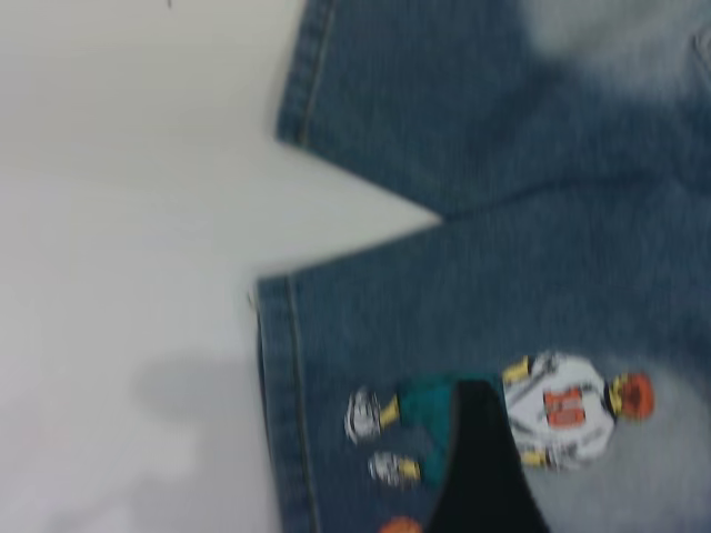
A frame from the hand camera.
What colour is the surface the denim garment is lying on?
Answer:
The surface is white or very light grey.
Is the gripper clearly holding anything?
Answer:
No, not clearly
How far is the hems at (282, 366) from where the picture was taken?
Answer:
Close to 33.2 cm.
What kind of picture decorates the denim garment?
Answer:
It has a cartoon-like figure of a person on one leg.
